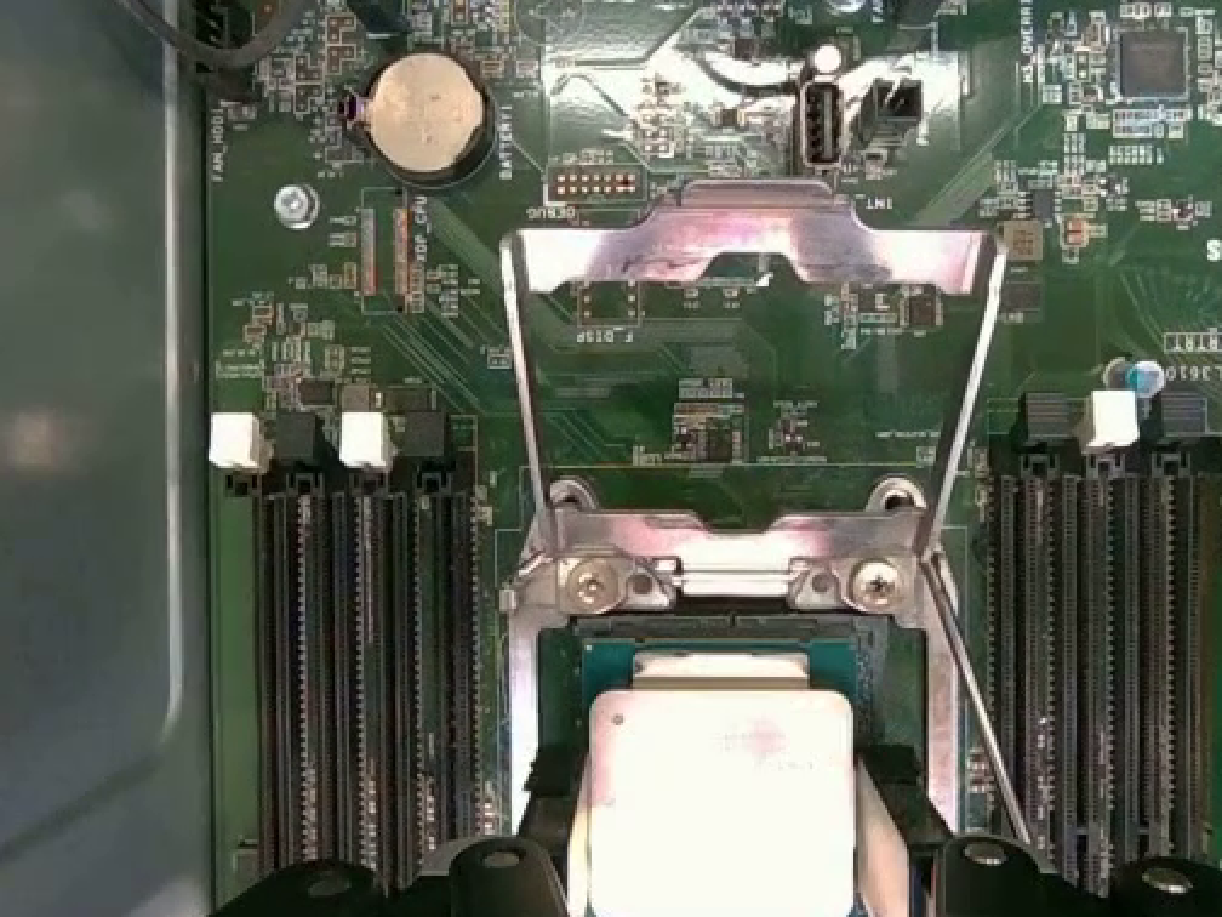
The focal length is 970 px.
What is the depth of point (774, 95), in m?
0.16
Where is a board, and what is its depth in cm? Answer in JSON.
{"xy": [747, 396], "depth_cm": 16.3}
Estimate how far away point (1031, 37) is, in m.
0.16
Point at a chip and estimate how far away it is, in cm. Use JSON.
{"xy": [1150, 57], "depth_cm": 16.1}
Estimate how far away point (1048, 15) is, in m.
0.16
